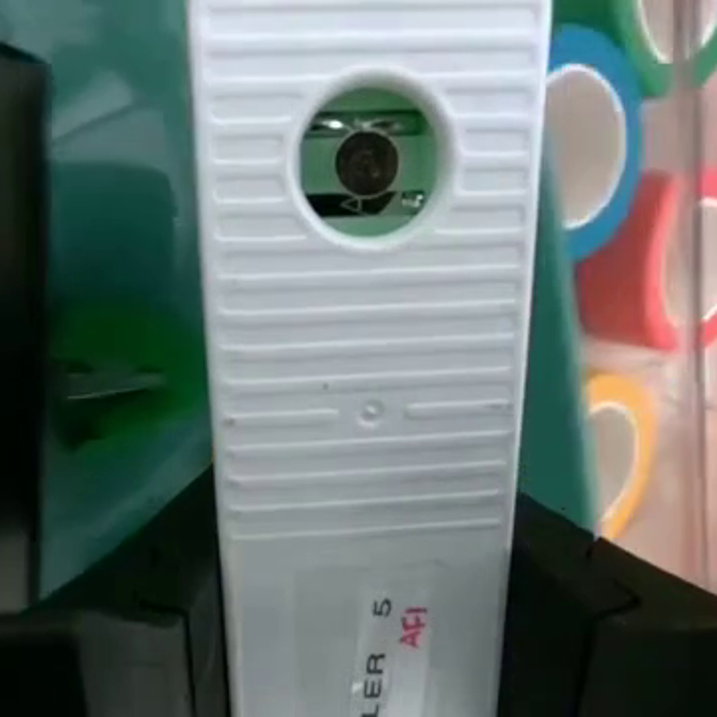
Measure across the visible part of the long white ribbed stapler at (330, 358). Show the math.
Real span ≈ 3.2 cm
Opposite edges: (208, 358), (526, 358)
Span in pixels = 526 - 208 = 318 px
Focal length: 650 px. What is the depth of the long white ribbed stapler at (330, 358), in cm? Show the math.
Depth = focal length · real span / span in pixels = 650 · 3.2 / 318 = 6.5 cm
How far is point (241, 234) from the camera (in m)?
0.061
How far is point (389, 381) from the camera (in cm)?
6.5
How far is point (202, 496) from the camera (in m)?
0.088
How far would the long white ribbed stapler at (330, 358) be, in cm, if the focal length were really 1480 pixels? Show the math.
Depth = focal length · real span / span in pixels = 1480 · 3.2 / 318 = 14.9 cm
